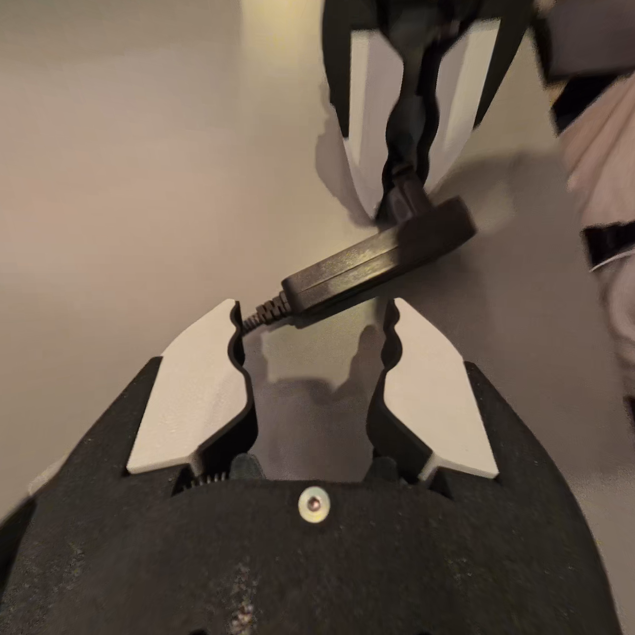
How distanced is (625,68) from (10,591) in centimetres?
59.1

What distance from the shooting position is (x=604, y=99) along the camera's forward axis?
25.2 cm

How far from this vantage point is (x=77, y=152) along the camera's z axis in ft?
0.681

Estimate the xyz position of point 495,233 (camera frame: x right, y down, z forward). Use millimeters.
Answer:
(130, -61, 194)

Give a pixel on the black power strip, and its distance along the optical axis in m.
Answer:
(371, 261), 0.155 m

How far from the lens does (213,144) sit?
205 millimetres

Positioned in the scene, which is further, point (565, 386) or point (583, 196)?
point (583, 196)

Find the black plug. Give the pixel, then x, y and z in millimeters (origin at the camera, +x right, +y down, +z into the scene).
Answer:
[402, 195], at (52, -75, 165)

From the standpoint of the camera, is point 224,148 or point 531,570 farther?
point 224,148

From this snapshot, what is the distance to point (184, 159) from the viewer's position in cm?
20.5

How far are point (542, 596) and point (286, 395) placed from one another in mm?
161

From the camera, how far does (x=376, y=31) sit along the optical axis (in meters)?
0.123

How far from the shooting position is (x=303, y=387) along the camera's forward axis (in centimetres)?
19.0

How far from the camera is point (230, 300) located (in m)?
0.120

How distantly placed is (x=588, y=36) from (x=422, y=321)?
46.9cm

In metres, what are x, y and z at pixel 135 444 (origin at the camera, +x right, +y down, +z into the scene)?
(-0.042, 0.030, 0.062)

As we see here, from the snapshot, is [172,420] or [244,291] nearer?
[172,420]

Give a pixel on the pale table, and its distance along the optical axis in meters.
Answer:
(137, 172), 0.205 meters

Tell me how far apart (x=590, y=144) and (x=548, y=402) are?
228 mm

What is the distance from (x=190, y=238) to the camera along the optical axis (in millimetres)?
200
